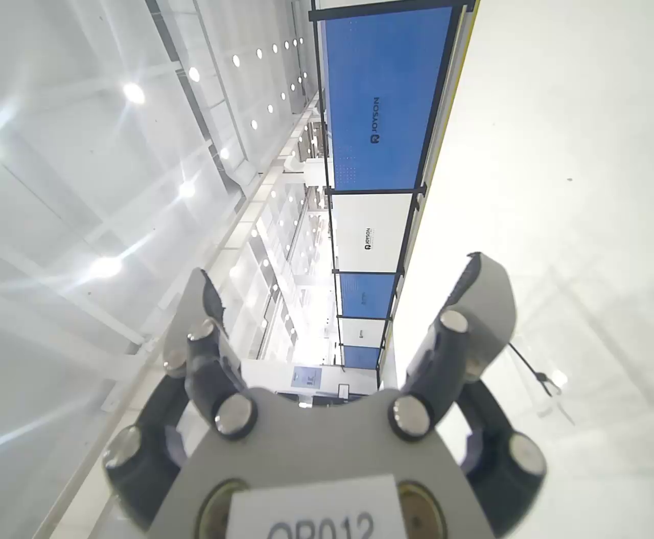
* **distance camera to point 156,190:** 4.20 meters
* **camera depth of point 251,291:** 6.96 meters
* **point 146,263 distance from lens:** 4.21 meters
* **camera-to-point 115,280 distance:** 3.73 meters
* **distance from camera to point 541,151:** 0.19 meters
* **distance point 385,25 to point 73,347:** 5.31 meters
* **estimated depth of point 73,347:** 3.25 meters
